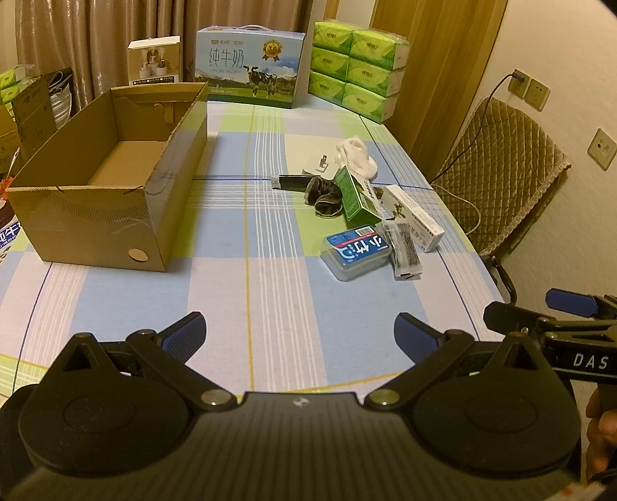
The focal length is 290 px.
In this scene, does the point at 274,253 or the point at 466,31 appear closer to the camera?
the point at 274,253

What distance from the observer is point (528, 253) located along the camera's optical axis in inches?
28.62

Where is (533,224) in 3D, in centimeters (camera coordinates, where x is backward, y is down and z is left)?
(-70.1, -6.6, -75.2)

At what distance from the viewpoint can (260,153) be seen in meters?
0.54

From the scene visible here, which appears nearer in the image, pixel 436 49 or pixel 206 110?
pixel 206 110

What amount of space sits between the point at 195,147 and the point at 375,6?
686 millimetres

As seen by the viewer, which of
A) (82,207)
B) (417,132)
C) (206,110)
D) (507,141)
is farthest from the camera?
(417,132)

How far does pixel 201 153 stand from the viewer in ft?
1.66

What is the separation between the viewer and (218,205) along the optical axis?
16.75 inches

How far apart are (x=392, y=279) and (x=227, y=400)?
1.152ft

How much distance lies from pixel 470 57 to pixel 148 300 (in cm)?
117.5

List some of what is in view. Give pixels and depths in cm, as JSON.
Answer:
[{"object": "blue-lidded case", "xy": [356, 251], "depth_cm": 36.0}, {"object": "green carton", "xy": [355, 194], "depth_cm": 41.7}, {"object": "dark scrunchie", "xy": [324, 194], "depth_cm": 44.7}, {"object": "small white box", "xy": [414, 218], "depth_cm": 42.9}, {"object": "white cloth", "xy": [356, 152], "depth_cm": 51.8}, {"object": "milk carton case", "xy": [248, 73], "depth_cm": 63.7}]

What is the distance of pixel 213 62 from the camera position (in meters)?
0.61

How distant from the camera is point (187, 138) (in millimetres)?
379

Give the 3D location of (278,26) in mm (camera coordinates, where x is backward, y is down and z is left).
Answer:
(-1245, -1205, 123)

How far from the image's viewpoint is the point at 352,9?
734 mm

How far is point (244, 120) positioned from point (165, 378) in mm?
663

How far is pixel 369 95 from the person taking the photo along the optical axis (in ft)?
2.31
